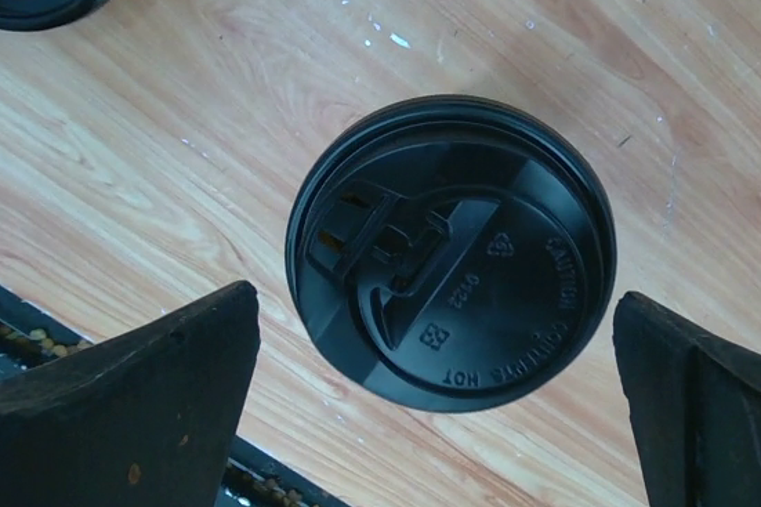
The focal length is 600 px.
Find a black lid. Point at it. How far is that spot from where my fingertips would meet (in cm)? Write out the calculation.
Where the fingertips would meet: at (434, 296), depth ≈ 14.9 cm
Black lid: at (449, 242), depth ≈ 14.8 cm
Ahead = object depth - fingertip depth = 14.8 - 14.9 = -0.1 cm
Right of the fingertips ≈ 0.4 cm
Down from the fingertips ≈ -1.4 cm
Total distance = √(ahead² + right² + down²) = √((-0.1)² + 0.4² + (-1.4)²) = 1.5 cm
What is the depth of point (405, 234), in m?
0.146
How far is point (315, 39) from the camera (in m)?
0.245
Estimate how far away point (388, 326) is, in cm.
15.6
